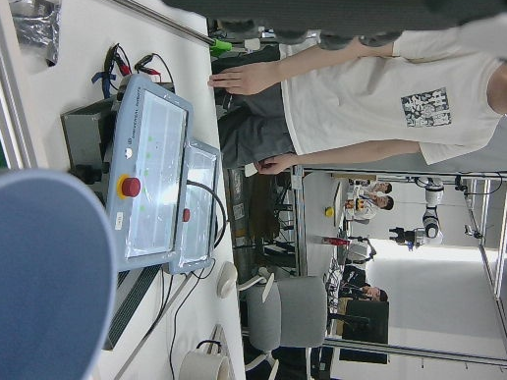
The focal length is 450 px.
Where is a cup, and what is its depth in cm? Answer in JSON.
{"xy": [201, 365], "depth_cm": 99.4}
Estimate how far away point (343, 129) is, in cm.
126.1
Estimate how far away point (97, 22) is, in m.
0.77
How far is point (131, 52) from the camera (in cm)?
85.4
